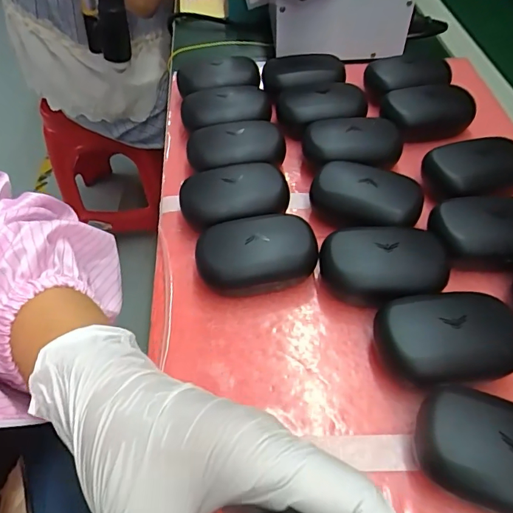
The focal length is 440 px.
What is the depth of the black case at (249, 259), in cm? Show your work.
Endpoints: (196, 265), (317, 245)
True size ≈ 8.9 cm
Apparent size = √((317 - 196)² + (265 - 245)²) = 123 px
Depth = focal length · true size / apparent size = 440 · 8.9 / 123 = 31.8 cm
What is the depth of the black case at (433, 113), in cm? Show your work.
Endpoints: (381, 116), (476, 105)
True size ≈ 9.2 cm
Apparent size = √((476 - 381)² + (116 - 105)²) = 96 px
Depth = focal length · true size / apparent size = 440 · 9.2 / 96 = 42.2 cm
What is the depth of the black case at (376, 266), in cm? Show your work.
Endpoints: (319, 266), (449, 266)
True size ≈ 9.1 cm
Apparent size = 449 - 319 = 130 px
Depth = focal length · true size / apparent size = 440 · 9.1 / 130 = 30.8 cm
